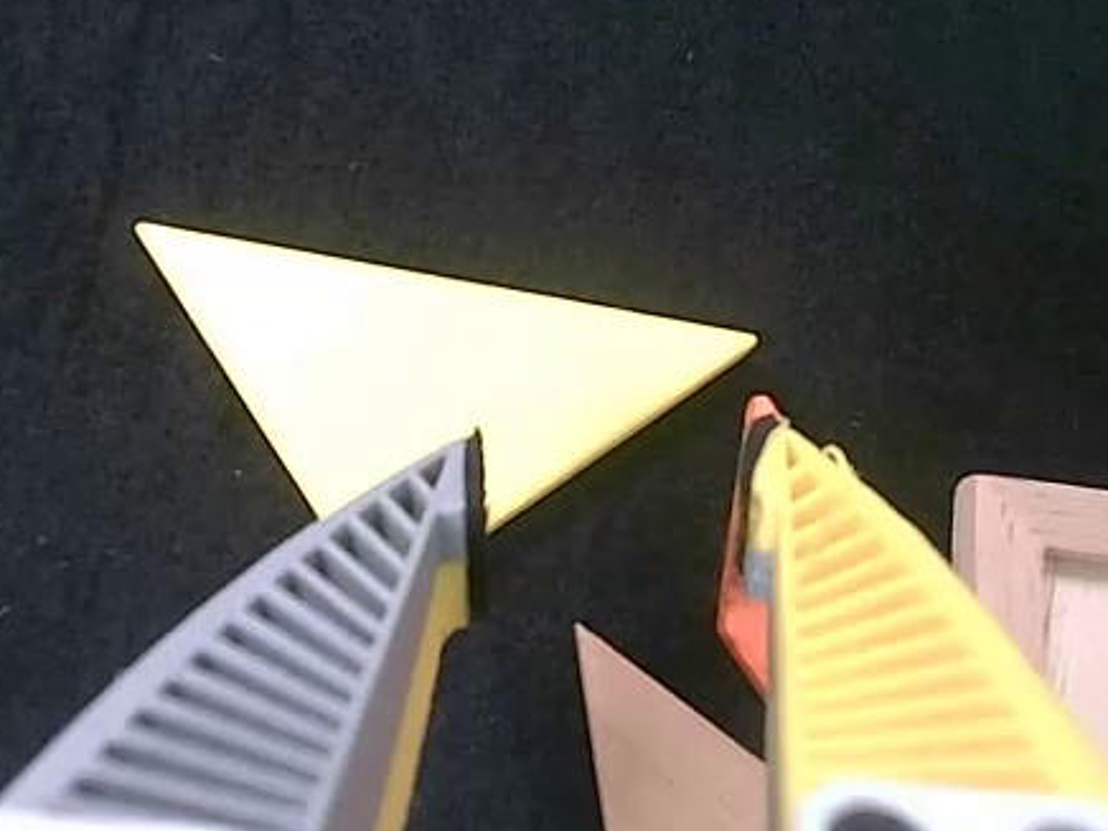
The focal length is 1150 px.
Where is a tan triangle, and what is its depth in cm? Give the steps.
Location: (672, 794)
Edge pixels: (594, 764), (732, 741)
Size in the image = √((732 - 594)² + (764 - 741)²) = 140 px
Real size ≈ 2.0 cm
Distance from the camera = focal length × real size / size in the image = 1150 × 2.0 / 140 = 16.4 cm
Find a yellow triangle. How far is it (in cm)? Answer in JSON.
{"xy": [423, 354], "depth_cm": 17.9}
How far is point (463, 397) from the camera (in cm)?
17.7
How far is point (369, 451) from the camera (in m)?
0.174
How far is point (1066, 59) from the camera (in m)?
0.203
